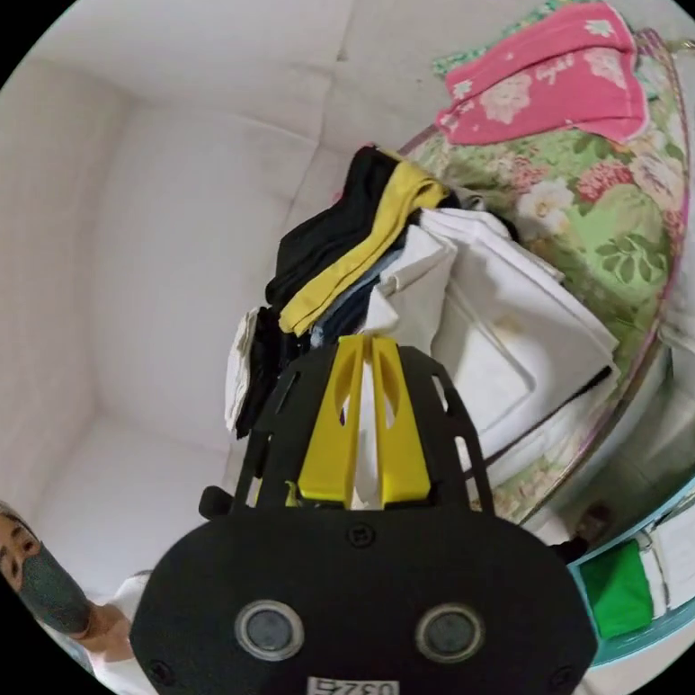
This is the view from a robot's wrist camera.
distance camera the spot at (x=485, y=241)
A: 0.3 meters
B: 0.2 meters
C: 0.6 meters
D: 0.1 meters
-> B
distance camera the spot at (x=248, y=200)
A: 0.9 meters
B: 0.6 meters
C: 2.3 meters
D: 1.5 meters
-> D
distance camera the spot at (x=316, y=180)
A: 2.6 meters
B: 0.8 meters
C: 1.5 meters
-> C
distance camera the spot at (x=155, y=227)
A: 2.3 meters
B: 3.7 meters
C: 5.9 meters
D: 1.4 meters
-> D
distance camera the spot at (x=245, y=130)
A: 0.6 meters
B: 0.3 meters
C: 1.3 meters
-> C
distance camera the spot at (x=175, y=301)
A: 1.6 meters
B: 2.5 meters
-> A
